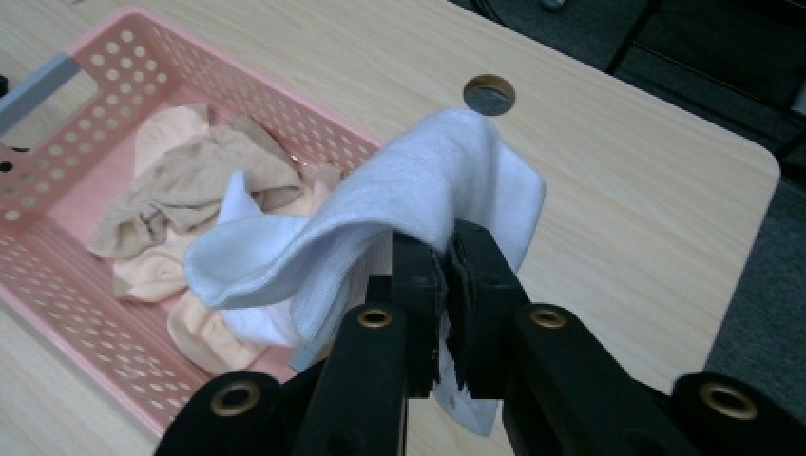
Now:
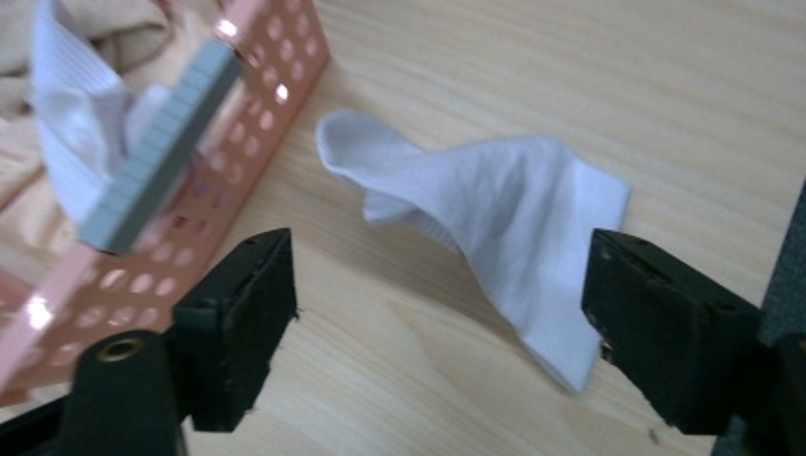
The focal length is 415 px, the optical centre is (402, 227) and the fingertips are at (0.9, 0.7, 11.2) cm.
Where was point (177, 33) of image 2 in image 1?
[306, 192]
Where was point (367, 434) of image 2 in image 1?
out of view
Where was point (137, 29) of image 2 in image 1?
[282, 188]
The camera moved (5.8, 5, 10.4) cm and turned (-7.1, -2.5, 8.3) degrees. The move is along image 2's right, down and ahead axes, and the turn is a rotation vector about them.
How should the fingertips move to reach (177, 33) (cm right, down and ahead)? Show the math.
Same point in image 1: (306, 192)
Lens distortion: small
Without the rotation = (306, 192) rotated by (7.1, 2.5, -8.3) degrees = (316, 153)
Shift in x = 316 - 177 = 139 px
Pixels from centre = 316 - 402 = -86 px
Depth = (focal length × move right - pixels from centre × move ahead) / shift = (415 × 5.8 - (-86) × 10.4) / 139 = (2407 - (-894.4)) / 139 = 3301.4 / 139 = 23.8 cm
Right of the camera ≈ -13.1 cm
Down from the camera ≈ -11.2 cm
Offset = (right, down, depth) - fingertips = (-13.1, -11.2, 23.8) - (0.9, 0.7, 11.2) = (-14.0, -11.9, 12.6) cm
Would closing now pinch that exact spot? no
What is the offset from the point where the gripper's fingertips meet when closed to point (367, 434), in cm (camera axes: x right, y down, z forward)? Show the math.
Same point in image 1: out of view, so can't triangulate
Estimated depth ≈ 18.0 cm
Right of the camera = (x - centre x) × depth / focal length = (367 - 402) × 18.0 / 415 = -1.5 cm
Down from the camera = (y - centre y) × depth / focal length = (434 - 227) × 18.0 / 415 = 9.0 cm
Offset = (right, down, depth) - fingertips = (-1.5, 9.0, 18.0) - (0.9, 0.7, 11.2) = (-2.4, 8.3, 6.8) cm
Would closing now pinch that exact spot? no
